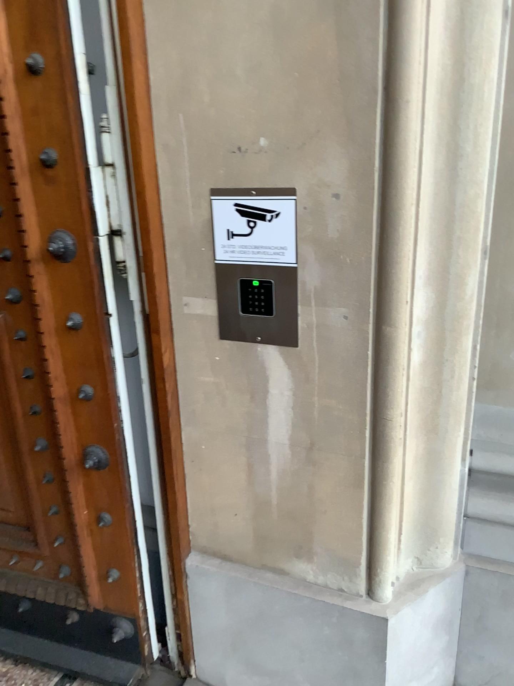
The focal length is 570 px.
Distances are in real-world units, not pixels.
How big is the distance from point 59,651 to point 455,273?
164 centimetres

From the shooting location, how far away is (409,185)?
3.67 ft

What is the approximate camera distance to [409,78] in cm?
105

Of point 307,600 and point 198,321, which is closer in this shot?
point 198,321

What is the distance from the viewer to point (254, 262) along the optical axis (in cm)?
126

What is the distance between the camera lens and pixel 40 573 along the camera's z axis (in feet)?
5.72

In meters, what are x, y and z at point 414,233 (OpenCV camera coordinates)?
(0.33, -0.21, 1.19)

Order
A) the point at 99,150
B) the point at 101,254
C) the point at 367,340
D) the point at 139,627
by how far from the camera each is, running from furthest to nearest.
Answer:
the point at 139,627, the point at 99,150, the point at 101,254, the point at 367,340

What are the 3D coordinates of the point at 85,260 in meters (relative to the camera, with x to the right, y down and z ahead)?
(-0.40, -0.18, 1.33)

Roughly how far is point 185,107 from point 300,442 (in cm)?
80

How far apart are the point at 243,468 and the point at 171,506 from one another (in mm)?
272

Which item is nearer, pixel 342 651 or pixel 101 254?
pixel 101 254

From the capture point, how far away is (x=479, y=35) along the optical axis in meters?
1.12

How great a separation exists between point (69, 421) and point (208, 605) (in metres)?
0.67

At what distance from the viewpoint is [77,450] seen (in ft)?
4.97

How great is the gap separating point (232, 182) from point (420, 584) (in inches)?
43.8

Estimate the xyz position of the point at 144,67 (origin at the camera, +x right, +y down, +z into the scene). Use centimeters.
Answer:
(-24, -57, 122)

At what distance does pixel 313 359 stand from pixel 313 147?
1.48ft

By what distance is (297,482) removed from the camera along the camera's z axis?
1405mm

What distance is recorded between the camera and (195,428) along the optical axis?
1487mm

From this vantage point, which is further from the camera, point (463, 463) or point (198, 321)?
point (463, 463)

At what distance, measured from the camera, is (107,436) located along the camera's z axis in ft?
4.90

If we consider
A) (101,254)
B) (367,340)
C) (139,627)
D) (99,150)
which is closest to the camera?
(367,340)
